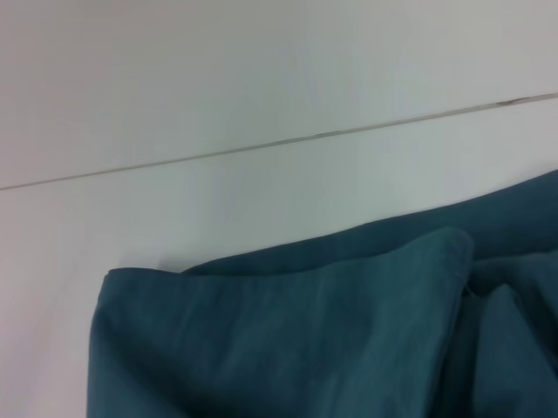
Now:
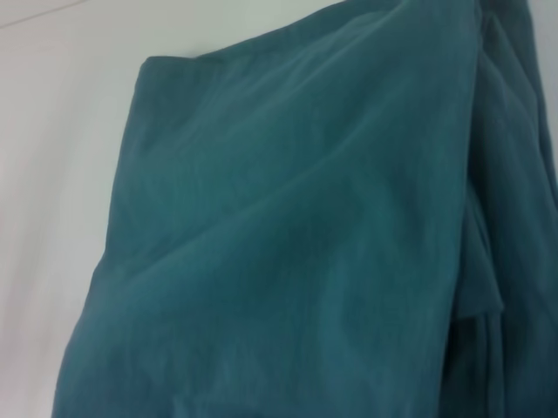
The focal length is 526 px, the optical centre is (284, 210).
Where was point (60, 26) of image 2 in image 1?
[50, 197]
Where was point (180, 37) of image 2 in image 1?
[200, 225]
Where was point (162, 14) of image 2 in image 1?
[178, 197]
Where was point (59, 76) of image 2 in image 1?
[46, 254]
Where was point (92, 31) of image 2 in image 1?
[90, 207]
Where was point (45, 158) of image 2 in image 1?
[21, 355]
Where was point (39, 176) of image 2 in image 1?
[12, 379]
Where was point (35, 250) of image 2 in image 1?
out of view
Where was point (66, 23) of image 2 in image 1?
[57, 194]
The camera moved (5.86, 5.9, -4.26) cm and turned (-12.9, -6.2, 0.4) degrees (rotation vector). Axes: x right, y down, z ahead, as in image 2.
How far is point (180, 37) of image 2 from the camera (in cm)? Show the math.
Same point in image 1: (200, 225)
Lens distortion: small
Corrected for the turn = (200, 225) rotated by (12.9, 6.2, -0.4) degrees = (256, 106)
Parallax in x = 256 - 180 = 76 px
Pixels from centre = 256 - 284 = -28 px
Depth = (focal length * move right - pixels from centre * move ahead) / parallax = (526 * 5.86 - (-28) * (-4.26)) / 76 = (3082.36 - 119.28) / 76 = 2963.08 / 76 = 39.0 cm
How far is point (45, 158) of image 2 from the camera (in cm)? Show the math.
Same point in image 1: (21, 355)
Lens distortion: small
Corrected for the turn = (21, 355) rotated by (12.9, 6.2, -0.4) degrees = (97, 231)
Parallax in y = 231 - 158 = 73 px
Pixels from centre = 231 - 210 = 21 px
Depth = (focal length * move down - pixels from centre * move ahead) / parallax = (526 * 5.9 - 21 * (-4.26)) / 73 = (3103.4 - (-89.46)) / 73 = 3192.86 / 73 = 43.7 cm
